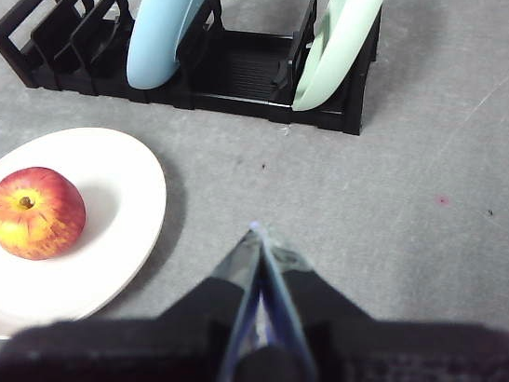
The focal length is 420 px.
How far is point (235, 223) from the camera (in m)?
0.372
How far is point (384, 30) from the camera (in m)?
0.495
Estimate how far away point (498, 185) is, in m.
0.359
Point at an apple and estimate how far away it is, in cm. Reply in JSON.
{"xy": [34, 212], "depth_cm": 32.1}
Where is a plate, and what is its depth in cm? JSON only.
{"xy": [114, 205], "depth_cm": 39.2}
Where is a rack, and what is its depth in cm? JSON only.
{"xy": [235, 74], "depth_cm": 47.6}
